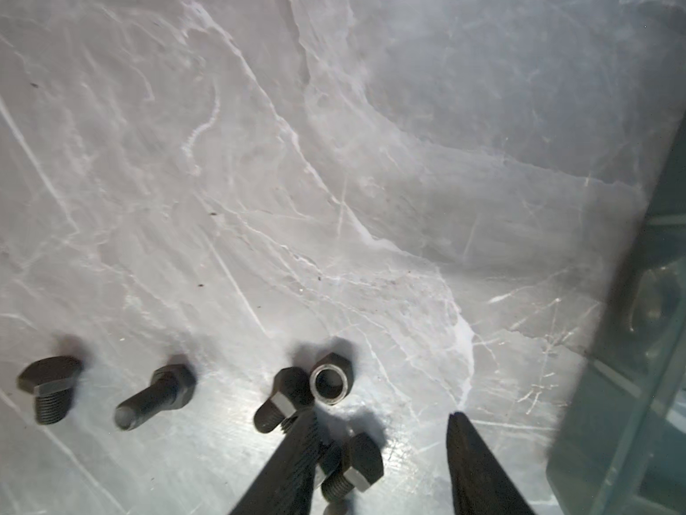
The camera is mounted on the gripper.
forward distance from the gripper tips along the tool axis to the black nut located at (331, 379): 0.054 metres
side offset from the fingertips to the black nut located at (331, 379): Left: 0.026 metres
the black screw located at (168, 394) lateral offset from the jaws: Left: 0.113 metres
forward reach from the jaw tips to the black screw located at (168, 394): 0.052 metres
